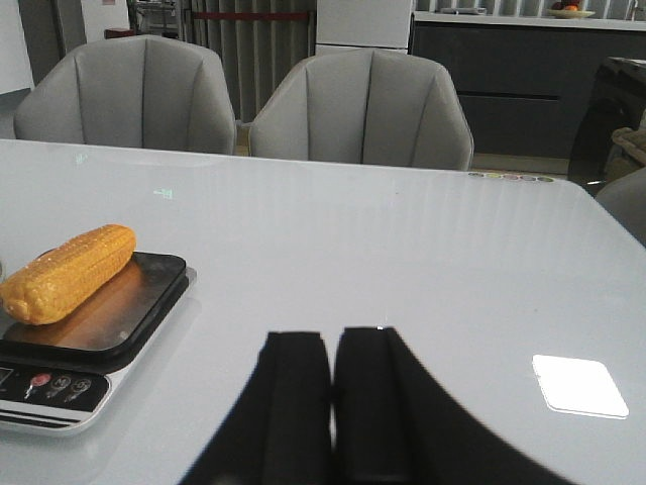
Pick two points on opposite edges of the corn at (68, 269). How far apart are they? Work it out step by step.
Real span ≈ 4.7 cm
Opposite edges: (54, 249), (87, 297)
Apparent span = sqrt((87 - 54)^2 + (297 - 249)^2) = 58 px
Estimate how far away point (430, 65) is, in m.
1.08
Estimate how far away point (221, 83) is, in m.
1.11
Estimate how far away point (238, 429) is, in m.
0.08
